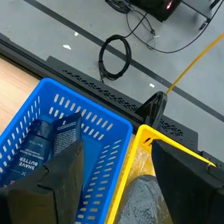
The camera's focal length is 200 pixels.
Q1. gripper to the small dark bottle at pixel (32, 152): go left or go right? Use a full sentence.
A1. For alignment with the small dark bottle at pixel (32, 152), the direction of travel is left.

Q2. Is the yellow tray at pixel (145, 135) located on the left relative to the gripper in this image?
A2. no

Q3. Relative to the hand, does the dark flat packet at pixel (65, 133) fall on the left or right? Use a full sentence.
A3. The dark flat packet at pixel (65, 133) is positioned to the gripper's left.

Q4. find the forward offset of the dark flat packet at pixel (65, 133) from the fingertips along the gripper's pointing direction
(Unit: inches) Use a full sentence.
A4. The dark flat packet at pixel (65, 133) lies ahead of the gripper tips, along the gripper axis, by 4 in.

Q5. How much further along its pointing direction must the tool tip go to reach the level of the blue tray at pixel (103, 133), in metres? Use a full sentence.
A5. The fingertips would draw level with the blue tray at pixel (103, 133) after a forward move of 0.13 m.

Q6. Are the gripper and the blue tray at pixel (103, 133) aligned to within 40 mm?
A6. no

